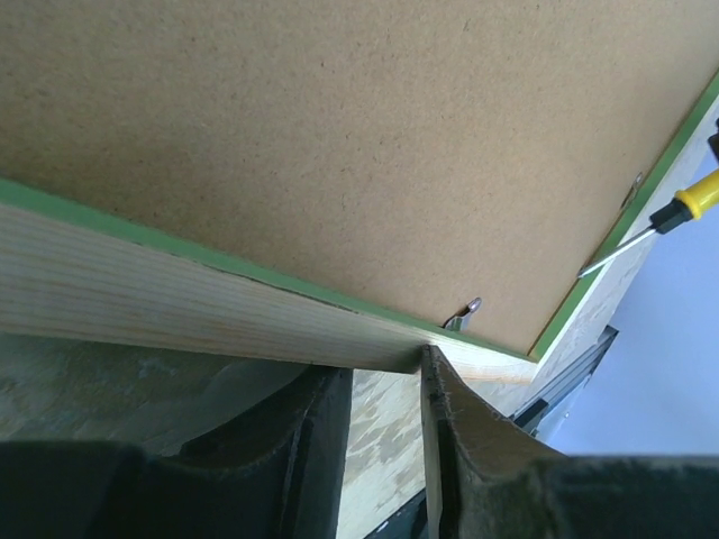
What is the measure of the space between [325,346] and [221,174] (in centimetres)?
5.3

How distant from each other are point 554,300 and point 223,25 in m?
0.236

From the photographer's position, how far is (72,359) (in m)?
0.091

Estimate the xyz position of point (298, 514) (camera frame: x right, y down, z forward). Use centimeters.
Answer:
(-0.9, 3.9, 7.7)

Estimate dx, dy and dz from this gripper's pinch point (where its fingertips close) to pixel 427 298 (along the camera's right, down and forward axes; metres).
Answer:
(0.013, -0.016, 0.004)

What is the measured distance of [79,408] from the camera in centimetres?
9.7

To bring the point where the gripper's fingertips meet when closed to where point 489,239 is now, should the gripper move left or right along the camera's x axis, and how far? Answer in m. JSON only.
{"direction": "right", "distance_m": 0.036}

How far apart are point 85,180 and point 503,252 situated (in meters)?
0.140

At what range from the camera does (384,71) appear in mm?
91

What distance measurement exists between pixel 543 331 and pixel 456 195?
0.178 metres

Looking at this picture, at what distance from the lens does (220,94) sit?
2.85 inches

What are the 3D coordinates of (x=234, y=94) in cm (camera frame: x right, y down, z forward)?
(-1.8, -2.6, 7.4)

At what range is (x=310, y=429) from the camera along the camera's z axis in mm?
85

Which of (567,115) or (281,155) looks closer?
(281,155)

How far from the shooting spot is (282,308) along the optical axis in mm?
100

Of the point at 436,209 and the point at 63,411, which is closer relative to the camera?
the point at 63,411

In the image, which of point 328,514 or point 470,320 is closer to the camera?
point 328,514

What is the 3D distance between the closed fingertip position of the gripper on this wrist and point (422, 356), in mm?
20

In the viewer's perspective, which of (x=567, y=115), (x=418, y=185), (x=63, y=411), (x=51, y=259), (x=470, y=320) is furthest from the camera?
(x=470, y=320)

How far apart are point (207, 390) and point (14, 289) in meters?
0.060

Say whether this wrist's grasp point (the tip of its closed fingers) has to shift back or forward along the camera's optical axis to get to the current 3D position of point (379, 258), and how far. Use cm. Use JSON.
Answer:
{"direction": "back", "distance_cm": 2.5}

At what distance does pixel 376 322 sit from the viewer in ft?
0.419

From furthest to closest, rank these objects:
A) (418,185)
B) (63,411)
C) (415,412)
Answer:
1. (415,412)
2. (418,185)
3. (63,411)

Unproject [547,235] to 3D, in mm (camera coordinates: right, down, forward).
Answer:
(80, -15, 197)

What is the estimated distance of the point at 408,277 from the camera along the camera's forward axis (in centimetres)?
13.8

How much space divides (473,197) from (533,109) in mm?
31

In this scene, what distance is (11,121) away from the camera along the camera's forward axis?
0.059 m
